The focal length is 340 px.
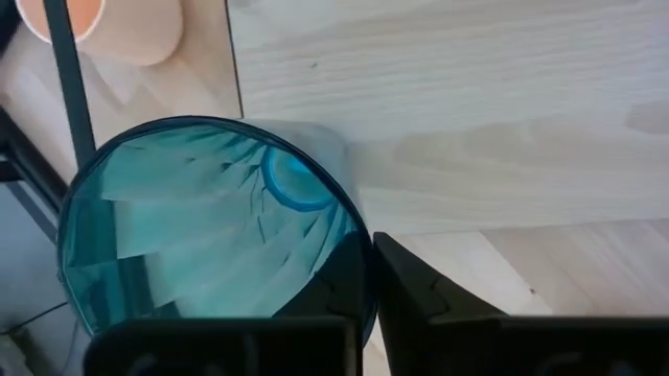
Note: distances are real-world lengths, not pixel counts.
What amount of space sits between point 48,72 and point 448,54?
41.6 cm

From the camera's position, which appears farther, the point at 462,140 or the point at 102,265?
the point at 462,140

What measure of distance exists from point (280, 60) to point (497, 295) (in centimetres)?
25.1

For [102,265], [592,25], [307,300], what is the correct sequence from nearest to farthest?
[307,300] → [102,265] → [592,25]

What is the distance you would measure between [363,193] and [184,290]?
0.148m

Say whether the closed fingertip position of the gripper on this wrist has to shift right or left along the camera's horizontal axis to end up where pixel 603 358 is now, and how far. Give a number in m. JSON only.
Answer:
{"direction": "right", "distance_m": 0.019}

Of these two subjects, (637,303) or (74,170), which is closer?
(637,303)

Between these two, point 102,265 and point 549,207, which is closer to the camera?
point 102,265

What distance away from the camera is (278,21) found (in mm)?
248

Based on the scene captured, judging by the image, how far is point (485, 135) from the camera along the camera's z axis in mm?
221

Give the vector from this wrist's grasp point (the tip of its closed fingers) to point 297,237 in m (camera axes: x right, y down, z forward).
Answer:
(-0.028, 0.001, 0.039)

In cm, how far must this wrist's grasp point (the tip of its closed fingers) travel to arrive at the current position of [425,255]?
18.9

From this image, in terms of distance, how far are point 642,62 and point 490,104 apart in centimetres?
8.3

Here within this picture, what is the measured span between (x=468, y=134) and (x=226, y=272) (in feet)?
0.568

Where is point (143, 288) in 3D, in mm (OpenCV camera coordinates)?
(-68, 34, 118)

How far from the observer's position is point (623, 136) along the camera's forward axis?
20.0 centimetres

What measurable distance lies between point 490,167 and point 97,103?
386mm

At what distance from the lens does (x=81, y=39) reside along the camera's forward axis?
0.240 metres

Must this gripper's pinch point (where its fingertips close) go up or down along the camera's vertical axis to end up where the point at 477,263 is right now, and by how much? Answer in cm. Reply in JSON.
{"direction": "down", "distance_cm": 4.0}

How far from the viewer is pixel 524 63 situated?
210 millimetres

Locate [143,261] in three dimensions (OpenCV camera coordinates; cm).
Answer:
(-6.9, 2.5, 12.0)

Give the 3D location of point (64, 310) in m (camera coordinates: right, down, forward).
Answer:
(-1.244, 0.545, 1.526)

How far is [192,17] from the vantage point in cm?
31.1

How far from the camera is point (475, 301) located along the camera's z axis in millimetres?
63

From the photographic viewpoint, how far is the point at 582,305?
0.257 m

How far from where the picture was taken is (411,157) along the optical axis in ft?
0.772

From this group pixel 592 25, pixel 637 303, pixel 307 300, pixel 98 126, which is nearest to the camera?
pixel 307 300
